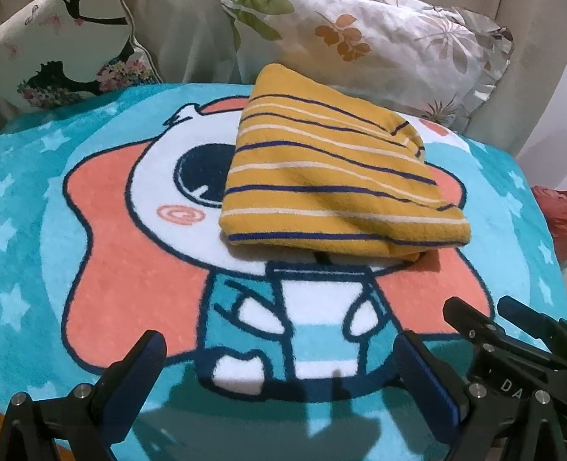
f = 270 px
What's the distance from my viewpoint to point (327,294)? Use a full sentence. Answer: From the lens, point (327,294) is about 22.1 centimeters away.
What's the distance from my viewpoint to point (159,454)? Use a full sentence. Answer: From the lens, point (159,454) is about 12.9 centimeters away.
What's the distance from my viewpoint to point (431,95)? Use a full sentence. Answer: From the lens, point (431,95) is about 37.1 centimeters away.
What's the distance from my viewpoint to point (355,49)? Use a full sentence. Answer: From the lens, point (355,49) is about 32.0 centimeters away.
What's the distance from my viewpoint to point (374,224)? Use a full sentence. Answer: From the lens, point (374,224) is about 20.9 centimeters away.
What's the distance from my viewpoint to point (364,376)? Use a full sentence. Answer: From the lens, point (364,376) is about 18.5 centimeters away.
